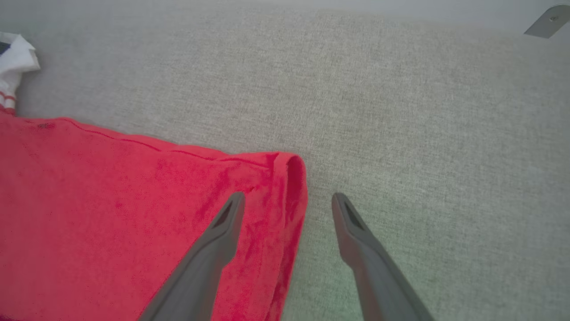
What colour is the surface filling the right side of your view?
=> The surface is grey.
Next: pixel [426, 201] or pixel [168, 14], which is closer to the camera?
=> pixel [426, 201]
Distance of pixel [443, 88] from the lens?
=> roughly 6.2 inches
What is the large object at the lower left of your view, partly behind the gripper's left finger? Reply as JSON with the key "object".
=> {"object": "cloth"}
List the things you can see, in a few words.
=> Red cloth, white bunched item, two gripper fingers, grey surface
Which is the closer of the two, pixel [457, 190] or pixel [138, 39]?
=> pixel [457, 190]
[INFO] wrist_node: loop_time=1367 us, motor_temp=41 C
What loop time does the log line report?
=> 1367 us
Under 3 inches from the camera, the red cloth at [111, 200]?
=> no
